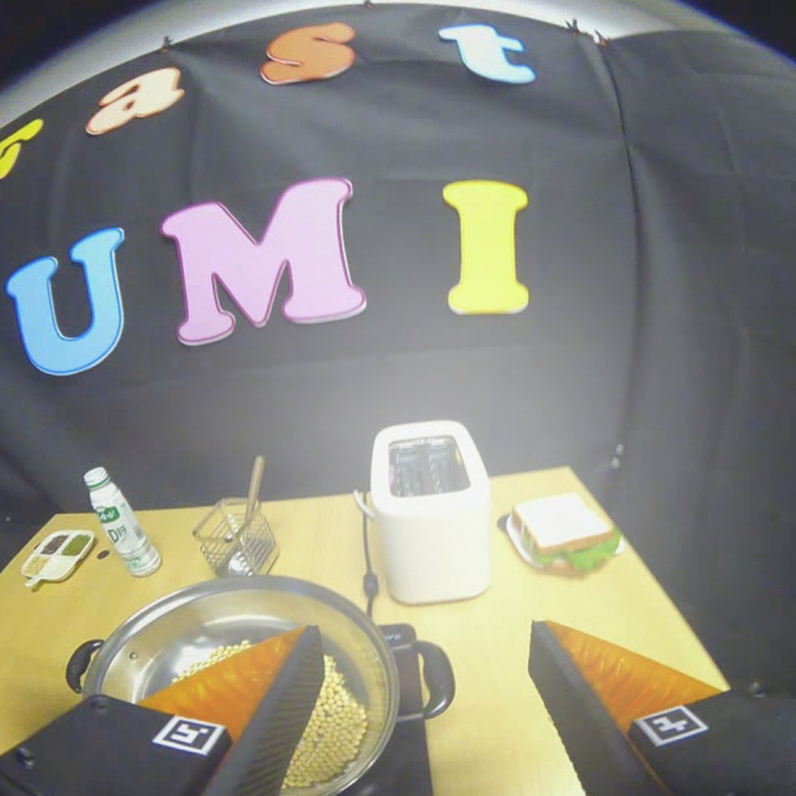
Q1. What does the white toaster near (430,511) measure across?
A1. 12.5cm.

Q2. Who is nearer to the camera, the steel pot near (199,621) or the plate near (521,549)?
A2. The steel pot.

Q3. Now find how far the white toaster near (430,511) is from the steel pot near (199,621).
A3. 27.1cm.

